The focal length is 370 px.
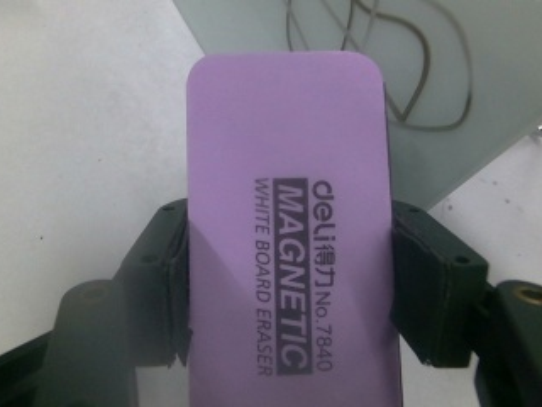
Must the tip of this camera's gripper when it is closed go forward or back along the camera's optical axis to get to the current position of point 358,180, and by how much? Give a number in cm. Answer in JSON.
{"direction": "back", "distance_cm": 2.8}

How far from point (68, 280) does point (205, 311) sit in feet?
0.301

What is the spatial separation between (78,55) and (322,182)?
191mm

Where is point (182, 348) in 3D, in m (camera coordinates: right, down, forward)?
(-0.019, 0.031, 0.078)

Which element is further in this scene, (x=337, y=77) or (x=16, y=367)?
(x=337, y=77)

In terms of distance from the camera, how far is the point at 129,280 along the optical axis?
0.069 meters

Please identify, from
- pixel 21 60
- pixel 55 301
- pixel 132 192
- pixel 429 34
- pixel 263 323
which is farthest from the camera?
pixel 21 60

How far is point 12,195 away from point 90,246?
4.6cm

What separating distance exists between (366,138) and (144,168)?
121 mm

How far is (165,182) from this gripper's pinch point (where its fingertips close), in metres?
0.082

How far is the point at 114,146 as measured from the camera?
0.586 feet

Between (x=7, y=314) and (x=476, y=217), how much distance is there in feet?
0.685

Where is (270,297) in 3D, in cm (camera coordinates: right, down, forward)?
(0.0, 2.1, 8.4)

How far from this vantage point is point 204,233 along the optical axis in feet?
0.280

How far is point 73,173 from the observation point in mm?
169

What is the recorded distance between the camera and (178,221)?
8.6 centimetres

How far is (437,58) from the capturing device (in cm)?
11.2

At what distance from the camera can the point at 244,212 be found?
0.085m

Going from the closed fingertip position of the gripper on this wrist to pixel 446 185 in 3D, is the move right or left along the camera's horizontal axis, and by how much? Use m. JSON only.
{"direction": "right", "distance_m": 0.051}

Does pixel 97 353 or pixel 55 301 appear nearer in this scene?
pixel 97 353

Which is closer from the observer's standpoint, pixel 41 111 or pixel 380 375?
pixel 380 375

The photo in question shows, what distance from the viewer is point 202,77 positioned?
0.287 feet

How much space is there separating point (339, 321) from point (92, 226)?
0.121m

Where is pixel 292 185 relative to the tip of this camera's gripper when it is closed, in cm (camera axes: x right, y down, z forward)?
(0.1, -1.0, -2.8)

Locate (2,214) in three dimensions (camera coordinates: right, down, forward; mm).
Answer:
(-119, 5, 157)

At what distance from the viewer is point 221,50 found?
202 millimetres

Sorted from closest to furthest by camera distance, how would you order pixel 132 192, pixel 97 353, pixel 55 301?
pixel 97 353 → pixel 55 301 → pixel 132 192
